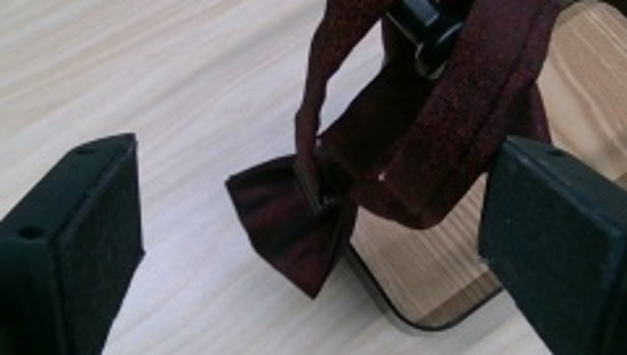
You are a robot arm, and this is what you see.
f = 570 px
1. What's the distance to the surface at (22,58) from the camera position?
Approximately 32.5 cm
2. What's the distance to the surface at (223,11) from the camera position?
Approximately 33.4 cm
3. What's the distance to the surface at (570,53) from the camera position?
Approximately 30.9 cm
